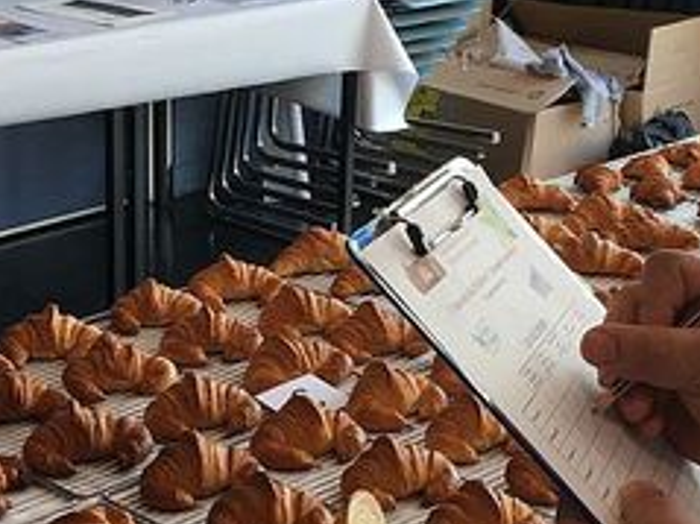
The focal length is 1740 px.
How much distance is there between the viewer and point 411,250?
46.5 inches

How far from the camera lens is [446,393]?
1768 mm

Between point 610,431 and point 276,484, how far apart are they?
41 cm

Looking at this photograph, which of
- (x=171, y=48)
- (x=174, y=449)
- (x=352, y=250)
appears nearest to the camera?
(x=352, y=250)

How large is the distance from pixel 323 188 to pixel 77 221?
646 mm

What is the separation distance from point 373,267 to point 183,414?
58cm

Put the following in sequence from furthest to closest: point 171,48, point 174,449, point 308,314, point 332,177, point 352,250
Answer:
point 332,177, point 171,48, point 308,314, point 174,449, point 352,250

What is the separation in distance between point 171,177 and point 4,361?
2980mm

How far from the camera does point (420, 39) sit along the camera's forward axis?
442 cm

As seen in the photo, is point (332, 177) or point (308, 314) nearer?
point (308, 314)

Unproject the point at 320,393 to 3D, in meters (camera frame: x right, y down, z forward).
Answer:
(-0.03, 0.13, 1.77)

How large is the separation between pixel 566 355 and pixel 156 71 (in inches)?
93.3

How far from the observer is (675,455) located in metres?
1.22

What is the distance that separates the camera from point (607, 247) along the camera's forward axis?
2.17 m

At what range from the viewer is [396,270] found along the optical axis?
45.3 inches

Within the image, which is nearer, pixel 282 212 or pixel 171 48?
pixel 171 48

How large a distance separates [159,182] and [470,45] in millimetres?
1016

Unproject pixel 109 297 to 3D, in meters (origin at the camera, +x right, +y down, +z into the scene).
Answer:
(-0.55, 0.08, 4.05)

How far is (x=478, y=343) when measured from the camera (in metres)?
1.17

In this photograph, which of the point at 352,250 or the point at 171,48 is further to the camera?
the point at 171,48

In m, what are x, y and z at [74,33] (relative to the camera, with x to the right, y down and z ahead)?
(-0.52, -0.43, 3.37)

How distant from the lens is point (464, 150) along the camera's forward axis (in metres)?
4.69

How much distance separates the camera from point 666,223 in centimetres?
236
